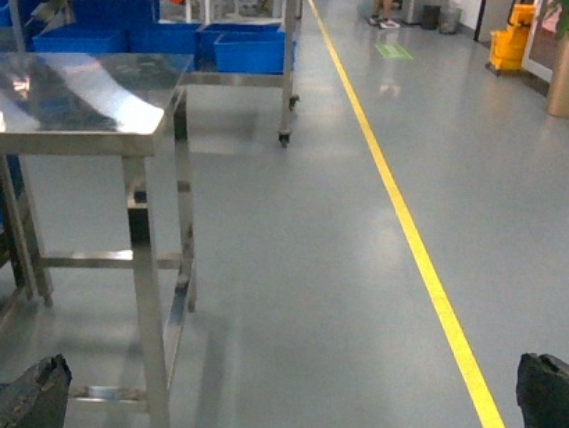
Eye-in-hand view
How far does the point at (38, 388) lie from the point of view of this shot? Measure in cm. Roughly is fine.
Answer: 8
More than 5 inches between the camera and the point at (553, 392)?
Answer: nope
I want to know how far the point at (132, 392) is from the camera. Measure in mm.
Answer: 1162
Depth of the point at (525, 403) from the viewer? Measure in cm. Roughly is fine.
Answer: 10
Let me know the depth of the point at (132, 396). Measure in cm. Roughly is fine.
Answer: 115
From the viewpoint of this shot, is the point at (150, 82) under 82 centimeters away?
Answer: nope
